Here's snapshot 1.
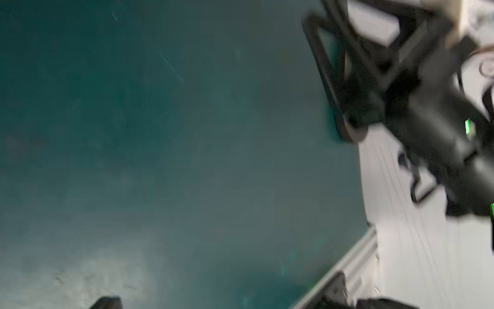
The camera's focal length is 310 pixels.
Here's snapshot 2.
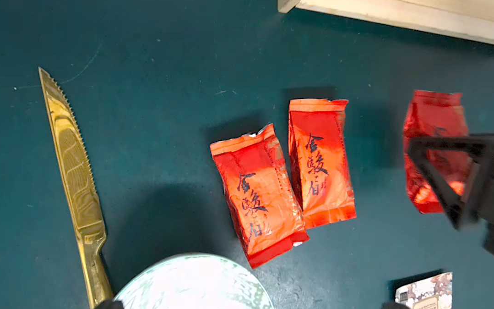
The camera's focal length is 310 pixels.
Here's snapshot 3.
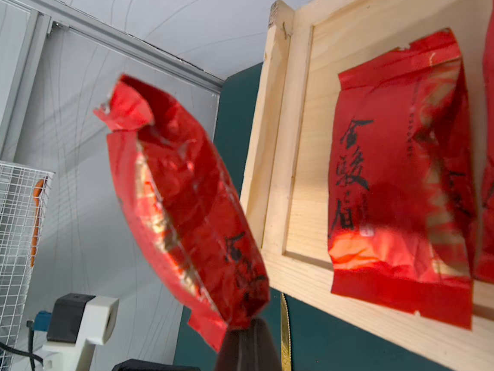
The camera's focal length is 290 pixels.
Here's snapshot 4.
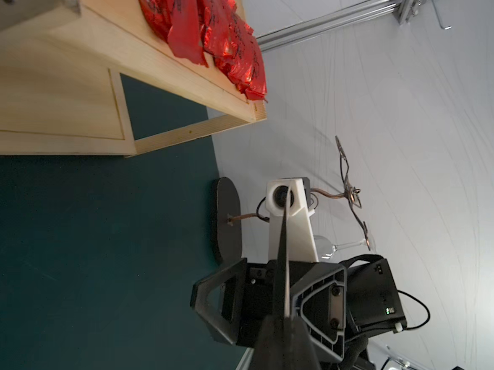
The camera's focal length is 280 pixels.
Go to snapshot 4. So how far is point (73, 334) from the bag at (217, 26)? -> roughly 33.3 cm
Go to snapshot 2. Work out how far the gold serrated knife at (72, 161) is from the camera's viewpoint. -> roughly 22.0 cm
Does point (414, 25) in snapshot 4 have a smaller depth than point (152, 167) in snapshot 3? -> nope
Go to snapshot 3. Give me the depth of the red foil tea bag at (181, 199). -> roughly 7.6 cm
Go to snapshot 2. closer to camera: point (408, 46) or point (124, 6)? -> point (124, 6)
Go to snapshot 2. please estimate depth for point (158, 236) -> roughly 24.1 cm
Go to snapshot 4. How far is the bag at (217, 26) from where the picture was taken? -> roughly 24.1 cm
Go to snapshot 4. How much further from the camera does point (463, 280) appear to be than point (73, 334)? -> roughly 30.2 cm
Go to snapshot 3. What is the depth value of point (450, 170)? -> roughly 11.2 cm
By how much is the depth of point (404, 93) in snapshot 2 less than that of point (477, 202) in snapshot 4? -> 31.6 cm
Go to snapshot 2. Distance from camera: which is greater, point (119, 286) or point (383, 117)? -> point (383, 117)
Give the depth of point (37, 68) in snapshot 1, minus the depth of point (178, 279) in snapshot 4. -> -31.4 cm
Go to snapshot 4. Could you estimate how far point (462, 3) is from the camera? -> roughly 62.5 cm
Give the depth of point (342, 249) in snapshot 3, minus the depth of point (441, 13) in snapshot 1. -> -8.3 cm
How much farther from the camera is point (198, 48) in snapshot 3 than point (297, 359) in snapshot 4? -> 53.2 cm
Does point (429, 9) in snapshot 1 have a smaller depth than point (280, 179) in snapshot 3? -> nope
